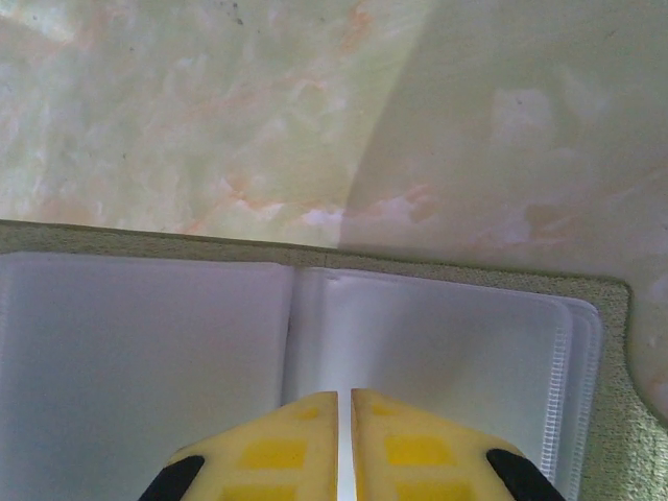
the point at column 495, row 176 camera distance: 9.8 centimeters
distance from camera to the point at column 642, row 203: 8.3 centimeters
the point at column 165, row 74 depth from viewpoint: 16.6 centimeters
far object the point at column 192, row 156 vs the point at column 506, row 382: the point at column 192, row 156
